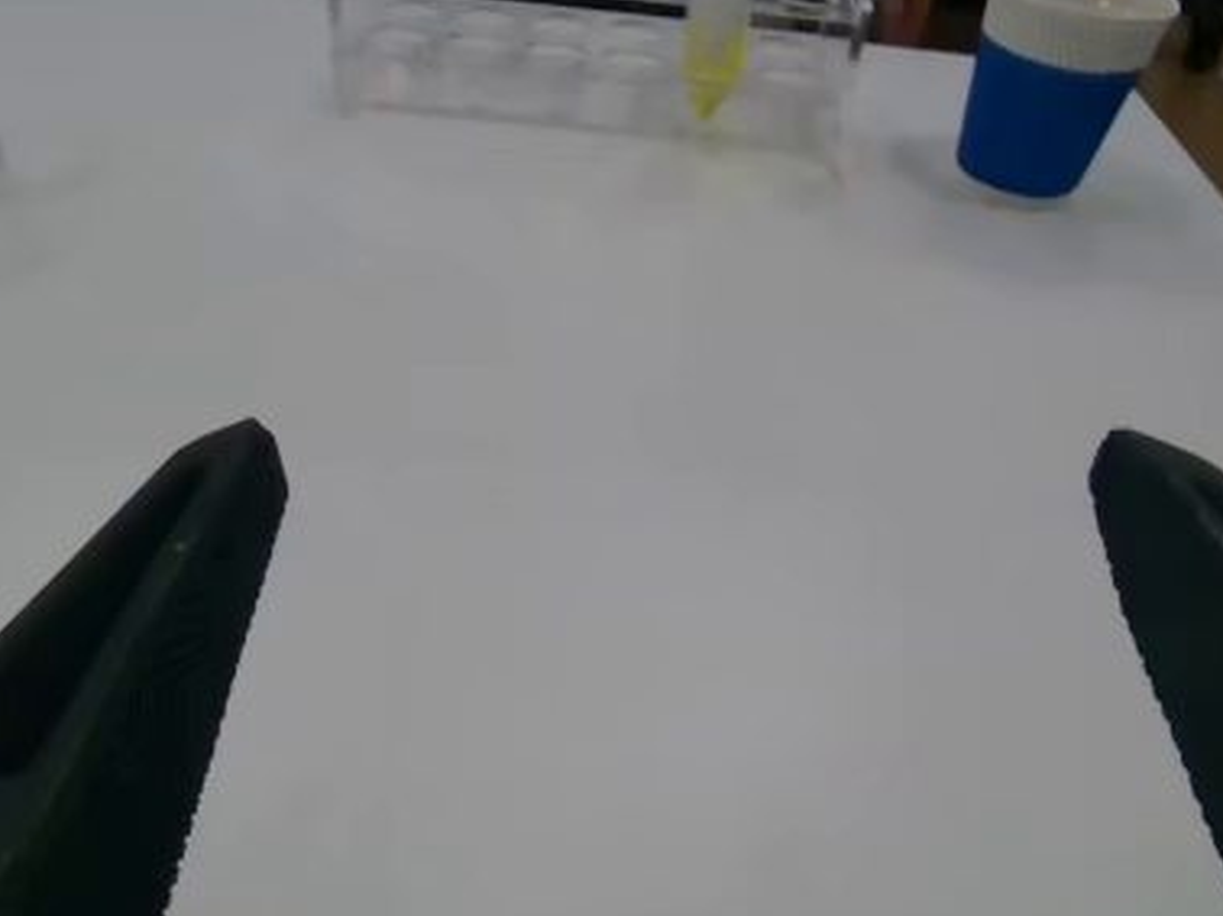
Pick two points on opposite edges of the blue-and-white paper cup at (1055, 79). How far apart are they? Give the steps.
True size ≈ 6.3 cm
Endpoints: (978, 63), (1123, 94)
Apparent size = √((1123 − 978)² + (94 − 63)²) = 148 px
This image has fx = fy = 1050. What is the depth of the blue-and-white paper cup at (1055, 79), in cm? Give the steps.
Distance = focal length × true size ÷ apparent size = 1050 × 6.3 ÷ 148 = 44.7 cm
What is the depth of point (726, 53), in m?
0.473
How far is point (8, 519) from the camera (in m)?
0.295
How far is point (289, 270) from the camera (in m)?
0.397
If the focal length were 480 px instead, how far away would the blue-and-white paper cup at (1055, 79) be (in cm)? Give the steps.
Distance = focal length × true size ÷ apparent size = 480 × 6.3 ÷ 148 = 20.4 cm
